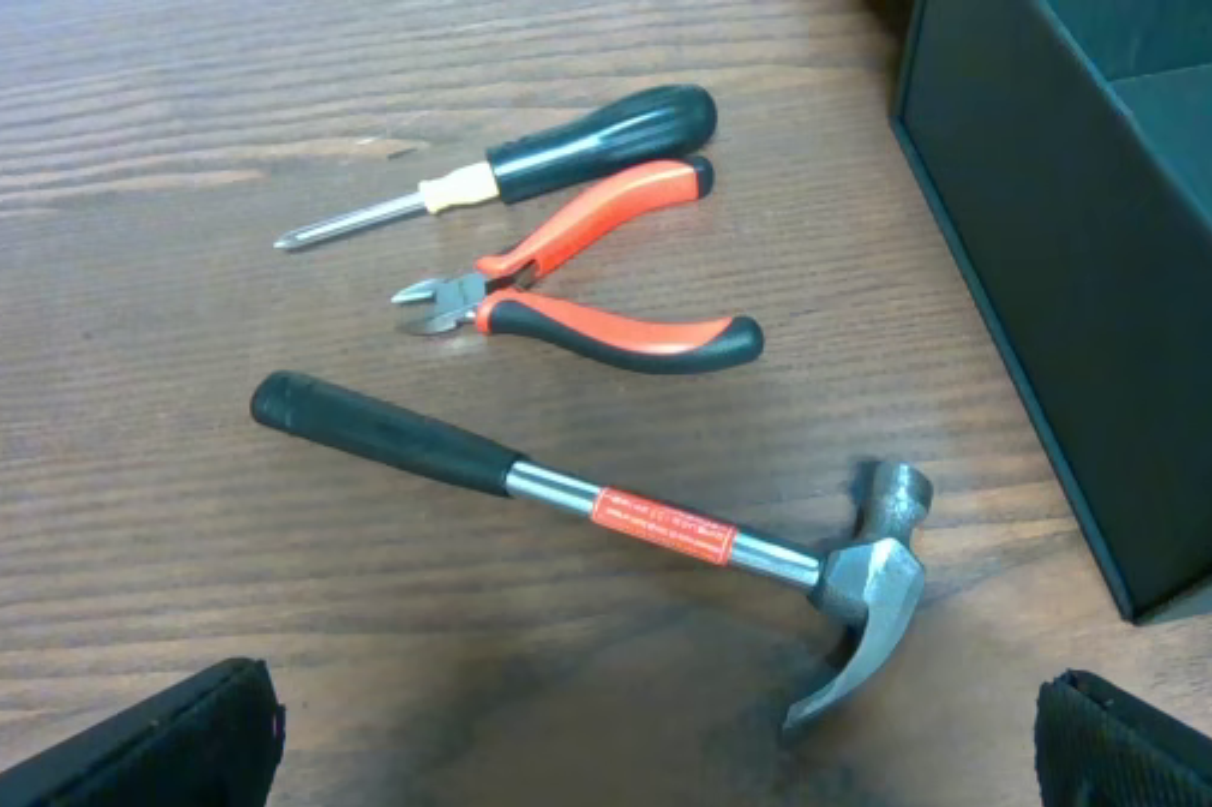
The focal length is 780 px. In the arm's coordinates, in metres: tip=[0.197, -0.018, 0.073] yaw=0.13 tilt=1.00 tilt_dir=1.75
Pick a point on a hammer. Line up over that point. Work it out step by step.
Hammer: at (860, 580)
Going straight down, the gripper lands at: (686, 789)
Gap right in the picture: about 0.040 m
Gap up in the picture: about 0.040 m
Picture right, in the arm's axes = (cos(yaw), sin(yaw)) = (cos(0.13), sin(0.13)) = (0.992, 0.130)
Picture up, in the arm's axes = (-sin(yaw), cos(yaw)) = (-0.130, 0.992)
Move = gap right * picture right + gap up * picture up = 0.040 * (0.992, 0.130) + 0.040 * (-0.130, 0.992) = (0.034, 0.045) m
New position = tip + move = (0.197, -0.018) + (0.034, 0.045) = (0.231, 0.027) m
Distance to move = sqrt(0.034^2 + 0.045^2) = 0.056 m
Lined up to begin with (within 0.02 m)? 0.056 >= 0.02, so no
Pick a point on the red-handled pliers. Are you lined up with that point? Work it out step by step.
Red-handled pliers: at (642, 347)
Going straight down, the gripper lands at: (686, 789)
Gap right in the picture: about -0.010 m
Gap up in the picture: about 0.108 m
Picture right, in the arm's axes = (cos(yaw), sin(yaw)) = (cos(0.13), sin(0.13)) = (0.992, 0.130)
Picture up, in the arm's axes = (-sin(yaw), cos(yaw)) = (-0.130, 0.992)
Move = gap right * picture right + gap up * picture up = -0.010 * (0.992, 0.130) + 0.108 * (-0.130, 0.992) = (-0.024, 0.106) m
New position = tip + move = (0.197, -0.018) + (-0.024, 0.106) = (0.173, 0.088) m
Distance to move = sqrt((-0.024)^2 + 0.106^2) = 0.109 m
Lined up (within 0.02 m)? 0.109 >= 0.02, so no
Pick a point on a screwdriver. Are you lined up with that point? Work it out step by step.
Screwdriver: at (658, 121)
Going straight down, the gripper lands at: (686, 789)
Gap right in the picture: about -0.006 m
Gap up in the picture: about 0.194 m
Picture right, in the arm's axes = (cos(yaw), sin(yaw)) = (cos(0.13), sin(0.13)) = (0.992, 0.130)
Picture up, in the arm's axes = (-sin(yaw), cos(yaw)) = (-0.130, 0.992)
Move = gap right * picture right + gap up * picture up = -0.006 * (0.992, 0.130) + 0.194 * (-0.130, 0.992) = (-0.031, 0.192) m
New position = tip + move = (0.197, -0.018) + (-0.031, 0.192) = (0.166, 0.174) m
Distance to move = sqrt((-0.031)^2 + 0.192^2) = 0.194 m
Lined up (within 0.02 m)? 0.194 >= 0.02, so no
